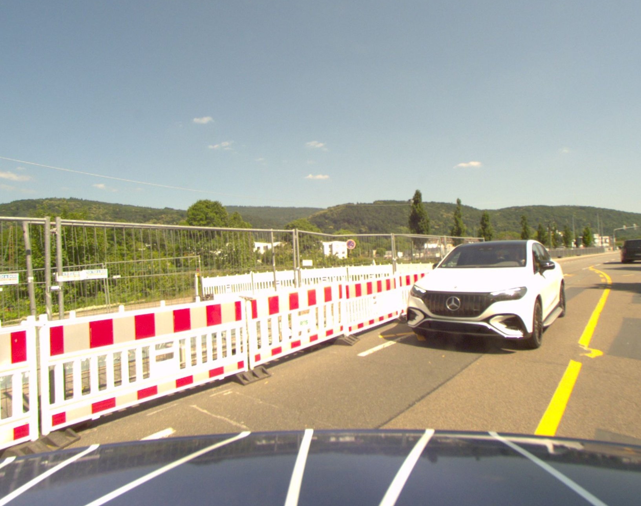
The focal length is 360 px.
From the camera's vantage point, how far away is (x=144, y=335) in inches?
140

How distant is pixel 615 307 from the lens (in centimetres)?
937

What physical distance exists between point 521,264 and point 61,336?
42.8 ft

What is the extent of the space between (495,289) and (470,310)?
20.6 inches

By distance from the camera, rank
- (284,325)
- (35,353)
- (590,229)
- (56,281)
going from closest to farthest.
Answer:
1. (35,353)
2. (284,325)
3. (56,281)
4. (590,229)

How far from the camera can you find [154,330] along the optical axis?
3.59 meters

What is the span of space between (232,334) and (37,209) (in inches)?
668

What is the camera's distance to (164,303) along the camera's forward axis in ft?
55.9

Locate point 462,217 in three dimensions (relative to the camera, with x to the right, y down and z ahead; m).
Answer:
(12.50, -3.12, 31.85)

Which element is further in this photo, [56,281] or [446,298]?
[56,281]

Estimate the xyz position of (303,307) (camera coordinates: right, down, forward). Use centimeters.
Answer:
(-27, 83, 549)

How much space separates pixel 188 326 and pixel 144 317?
1020 centimetres

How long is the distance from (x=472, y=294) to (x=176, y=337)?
13.9 ft

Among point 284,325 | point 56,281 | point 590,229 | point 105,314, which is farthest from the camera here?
point 590,229

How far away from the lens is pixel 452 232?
105 ft

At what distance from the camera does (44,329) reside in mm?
12044

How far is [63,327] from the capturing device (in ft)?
39.6

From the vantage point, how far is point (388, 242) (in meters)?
8.40

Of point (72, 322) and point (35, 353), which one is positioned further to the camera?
point (72, 322)

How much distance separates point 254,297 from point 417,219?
51.1 ft

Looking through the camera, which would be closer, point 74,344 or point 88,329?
point 74,344

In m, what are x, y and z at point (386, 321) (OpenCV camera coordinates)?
(1.35, 1.41, 7.42)

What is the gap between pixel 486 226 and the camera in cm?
3664
